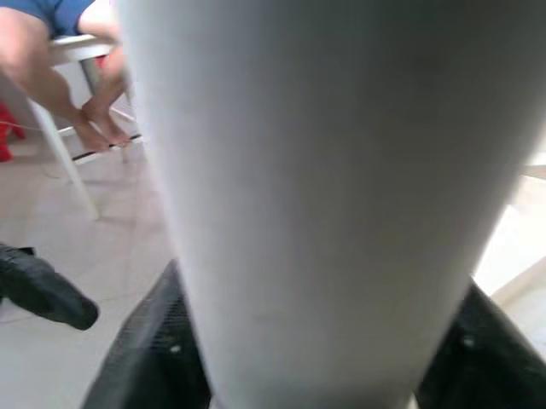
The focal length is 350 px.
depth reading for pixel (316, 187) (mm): 45
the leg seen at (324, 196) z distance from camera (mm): 46
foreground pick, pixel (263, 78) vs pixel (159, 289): pixel (263, 78)
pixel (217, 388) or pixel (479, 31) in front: pixel (479, 31)
